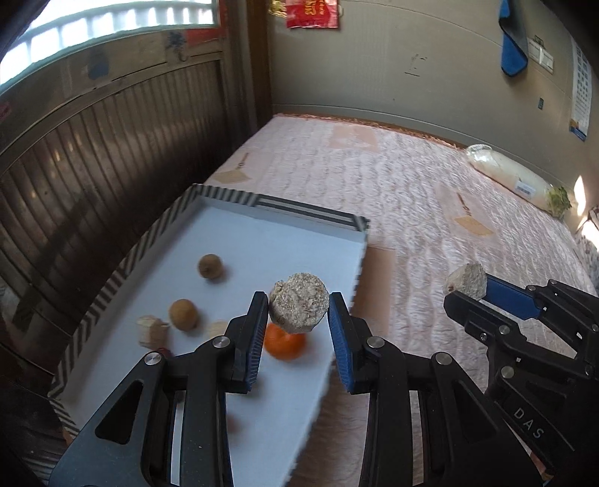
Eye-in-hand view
Input: how far away is the pale block at pixel <151, 330> from the round grainy beige puck at pixel <299, 309>
Output: Around 13.5 cm.
Input: Which of the two, the pale block at pixel <151, 330> or the round grainy beige puck at pixel <299, 309>, is further from the camera?
Output: That's the pale block.
Input: What is the depth value of the striped-rim tray at pixel <157, 225>?
Output: About 22.9 cm.
Input: Which sits closer to the camera, the orange mandarin at pixel <284, 345> or the spot at pixel <478, 321>, in this frame?
Output: the spot at pixel <478, 321>
Input: Any idea how far the orange mandarin at pixel <284, 345> is from the striped-rim tray at pixel <157, 225>?
Output: My estimate is 19.3 cm.
